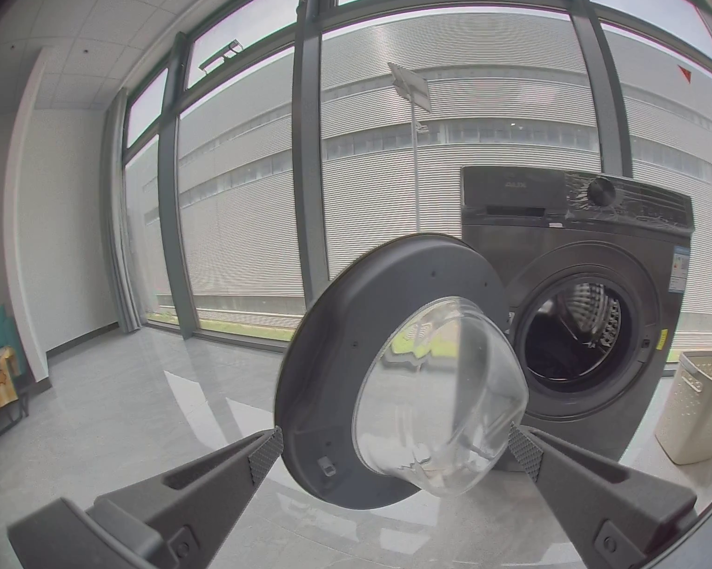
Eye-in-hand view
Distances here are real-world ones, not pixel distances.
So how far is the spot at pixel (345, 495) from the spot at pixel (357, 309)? The distance is about 256 mm.
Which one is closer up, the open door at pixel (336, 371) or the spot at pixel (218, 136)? Looks like the open door at pixel (336, 371).
